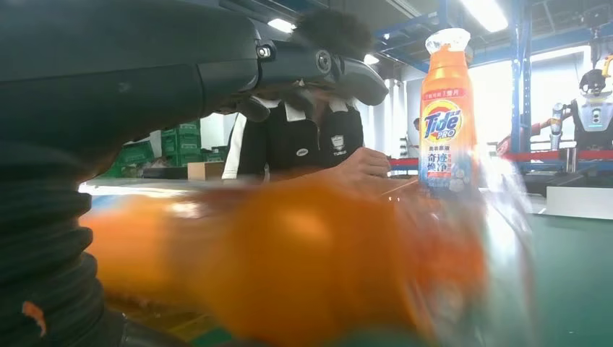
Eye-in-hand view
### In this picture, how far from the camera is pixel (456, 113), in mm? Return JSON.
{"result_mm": 465}

